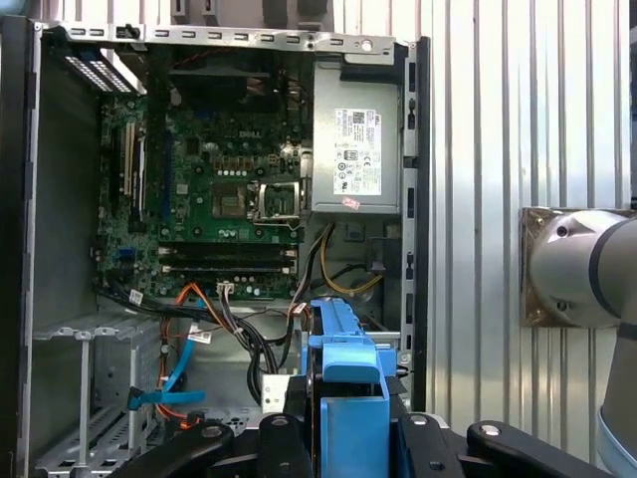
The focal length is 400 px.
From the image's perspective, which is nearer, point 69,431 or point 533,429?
point 69,431

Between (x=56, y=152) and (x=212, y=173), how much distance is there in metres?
0.16

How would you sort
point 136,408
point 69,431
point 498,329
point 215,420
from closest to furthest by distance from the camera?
1. point 136,408
2. point 69,431
3. point 215,420
4. point 498,329

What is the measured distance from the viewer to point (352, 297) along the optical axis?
1.590ft

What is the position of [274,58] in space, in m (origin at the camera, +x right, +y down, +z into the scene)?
(-0.037, -0.165, 0.350)

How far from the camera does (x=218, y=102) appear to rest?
410mm

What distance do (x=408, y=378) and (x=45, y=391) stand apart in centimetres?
34.0

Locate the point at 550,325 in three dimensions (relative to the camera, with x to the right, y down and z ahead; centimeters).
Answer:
(31.0, 10.8, 51.7)

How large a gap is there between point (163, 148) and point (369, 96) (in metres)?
0.25

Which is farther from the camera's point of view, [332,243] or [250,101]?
[332,243]

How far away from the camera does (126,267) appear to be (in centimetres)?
47.0

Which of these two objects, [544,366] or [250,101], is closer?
[250,101]

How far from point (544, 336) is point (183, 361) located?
46.3cm

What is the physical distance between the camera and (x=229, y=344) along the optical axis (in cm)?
49.0

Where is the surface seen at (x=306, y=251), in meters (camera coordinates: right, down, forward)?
(-0.013, 0.010, 0.493)

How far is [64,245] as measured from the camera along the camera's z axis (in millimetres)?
393

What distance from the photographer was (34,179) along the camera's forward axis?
32.3 centimetres

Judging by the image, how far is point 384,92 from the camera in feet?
1.17

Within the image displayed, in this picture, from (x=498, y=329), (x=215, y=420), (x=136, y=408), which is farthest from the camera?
(x=498, y=329)

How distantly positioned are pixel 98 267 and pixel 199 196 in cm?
14.7

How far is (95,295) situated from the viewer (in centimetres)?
47.3

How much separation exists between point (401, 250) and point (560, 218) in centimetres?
29.1

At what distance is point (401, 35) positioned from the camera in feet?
1.72
